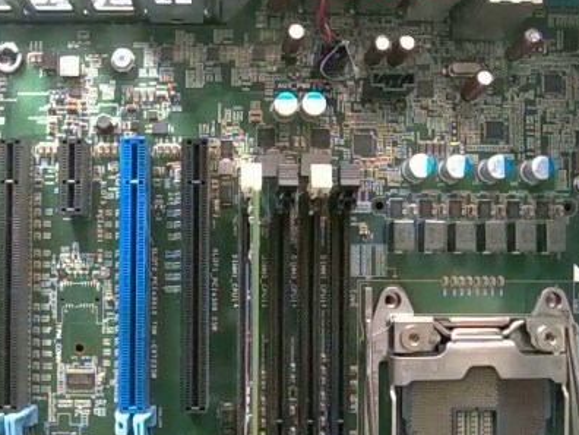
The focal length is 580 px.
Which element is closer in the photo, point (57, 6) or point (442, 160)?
point (57, 6)

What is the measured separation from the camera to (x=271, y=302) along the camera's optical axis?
19.7cm

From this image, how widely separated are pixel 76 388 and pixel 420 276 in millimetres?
125

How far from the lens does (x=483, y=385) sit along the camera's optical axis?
7.89 inches

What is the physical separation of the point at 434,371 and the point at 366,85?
0.101 meters

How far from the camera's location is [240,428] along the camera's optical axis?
0.192 m

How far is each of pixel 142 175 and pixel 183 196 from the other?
15 mm

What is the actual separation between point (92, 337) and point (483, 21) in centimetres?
16.7

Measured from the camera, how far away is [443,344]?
0.199m

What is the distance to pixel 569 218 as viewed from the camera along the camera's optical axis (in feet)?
0.702

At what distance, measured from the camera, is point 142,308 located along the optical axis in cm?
18.6

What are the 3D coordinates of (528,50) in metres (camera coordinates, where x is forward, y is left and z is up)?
(0.211, -0.081, 0.056)

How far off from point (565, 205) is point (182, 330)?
5.55 inches

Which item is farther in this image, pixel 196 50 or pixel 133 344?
pixel 196 50

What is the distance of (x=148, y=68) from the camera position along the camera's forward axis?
0.664 feet

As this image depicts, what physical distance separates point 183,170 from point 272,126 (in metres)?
0.035

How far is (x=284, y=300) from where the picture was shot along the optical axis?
19.7cm

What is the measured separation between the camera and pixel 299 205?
0.198 meters

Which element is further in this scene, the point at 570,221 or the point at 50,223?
the point at 570,221

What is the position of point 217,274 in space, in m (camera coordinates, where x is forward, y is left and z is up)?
(0.197, 0.025, -0.020)

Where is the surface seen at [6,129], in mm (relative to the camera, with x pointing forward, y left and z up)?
(194, 99, 31)
